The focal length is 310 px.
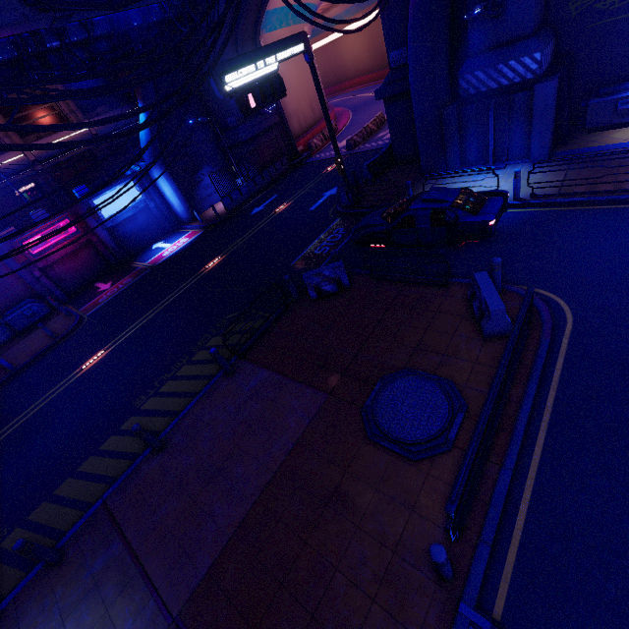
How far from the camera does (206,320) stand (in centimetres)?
1325

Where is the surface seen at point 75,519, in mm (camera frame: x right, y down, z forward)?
(-6129, 5248, 8055)

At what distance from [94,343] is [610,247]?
66.8ft

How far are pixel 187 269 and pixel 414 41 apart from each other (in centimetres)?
1551

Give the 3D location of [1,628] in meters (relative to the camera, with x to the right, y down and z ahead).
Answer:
(-6.41, 6.43, 6.44)

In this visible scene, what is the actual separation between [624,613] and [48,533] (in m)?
11.6

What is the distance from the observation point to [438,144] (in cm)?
1473

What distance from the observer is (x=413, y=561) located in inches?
194

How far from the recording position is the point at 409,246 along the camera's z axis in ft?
37.2

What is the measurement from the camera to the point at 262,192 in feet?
83.8

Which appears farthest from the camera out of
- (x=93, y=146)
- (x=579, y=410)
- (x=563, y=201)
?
(x=93, y=146)

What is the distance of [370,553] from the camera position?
5203 millimetres

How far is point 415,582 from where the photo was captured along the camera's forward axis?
4.75 meters

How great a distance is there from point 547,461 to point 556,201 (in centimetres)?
910

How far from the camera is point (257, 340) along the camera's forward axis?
10.6m

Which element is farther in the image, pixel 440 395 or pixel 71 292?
pixel 71 292

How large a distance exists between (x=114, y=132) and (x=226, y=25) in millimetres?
13229

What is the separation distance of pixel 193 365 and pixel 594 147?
17305mm

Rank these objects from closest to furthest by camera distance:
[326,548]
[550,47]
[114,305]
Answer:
[326,548] < [550,47] < [114,305]

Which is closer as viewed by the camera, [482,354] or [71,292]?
[482,354]

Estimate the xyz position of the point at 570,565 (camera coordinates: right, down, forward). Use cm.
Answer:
(362, 355, 445)

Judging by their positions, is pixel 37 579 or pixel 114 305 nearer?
pixel 37 579

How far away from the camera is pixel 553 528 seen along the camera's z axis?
15.7 feet
